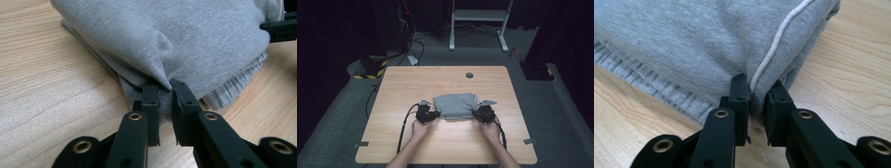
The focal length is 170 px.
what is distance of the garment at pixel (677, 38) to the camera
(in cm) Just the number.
10.5
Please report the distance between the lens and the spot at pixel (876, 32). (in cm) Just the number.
15.7
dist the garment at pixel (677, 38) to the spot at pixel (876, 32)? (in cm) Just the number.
17.8
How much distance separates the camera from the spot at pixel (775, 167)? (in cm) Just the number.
10.6
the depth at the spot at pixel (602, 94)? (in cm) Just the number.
13.0
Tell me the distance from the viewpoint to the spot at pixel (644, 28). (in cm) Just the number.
9.9
